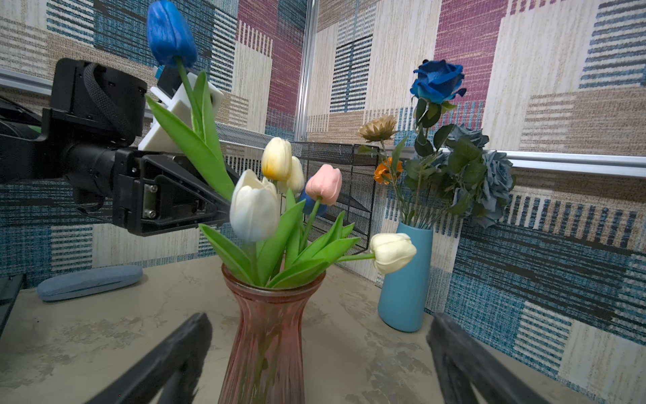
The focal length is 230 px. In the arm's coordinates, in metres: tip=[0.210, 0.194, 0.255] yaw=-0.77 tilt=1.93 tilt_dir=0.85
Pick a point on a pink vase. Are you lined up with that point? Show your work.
Pink vase: pixel (269, 332)
Going straight down, the gripper lands: below the image
Gap right in the image ≈ -0.032 m
Gap up in the image ≈ 0.100 m
Image right, in the arm's axes = (cos(yaw), sin(yaw)) = (cos(-0.77), sin(-0.77)) = (0.718, -0.696)
Image up, in the arm's axes = (-sin(yaw), cos(yaw)) = (0.696, 0.718)
Move = gap right × image right + gap up × image up = -0.032 × (0.718, -0.696) + 0.100 × (0.696, 0.718) = (0.047, 0.094) m
Target = tip + move = (0.210, 0.194) + (0.047, 0.094) = (0.257, 0.288) m
Distance to move = √(0.047² + 0.094²) = 0.105 m
Lined up (within 0.02 m)? 0.105 ≥ 0.02, so no
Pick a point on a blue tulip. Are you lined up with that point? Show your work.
Blue tulip: pixel (171, 33)
Going straight down, the gripper lands: below the image
Gap right in the image ≈ -0.129 m
Gap up in the image ≈ 0.095 m
Image right, in the arm's axes = (cos(yaw), sin(yaw)) = (cos(-0.77), sin(-0.77)) = (0.718, -0.696)
Image up, in the arm's axes = (-sin(yaw), cos(yaw)) = (0.696, 0.718)
Move = gap right × image right + gap up × image up = -0.129 × (0.718, -0.696) + 0.095 × (0.696, 0.718) = (-0.027, 0.158) m
Target = tip + move = (0.210, 0.194) + (-0.027, 0.158) = (0.183, 0.352) m
Distance to move = √((-0.027)² + 0.158²) = 0.160 m
Lined up (within 0.02 m)? 0.160 ≥ 0.02, so no
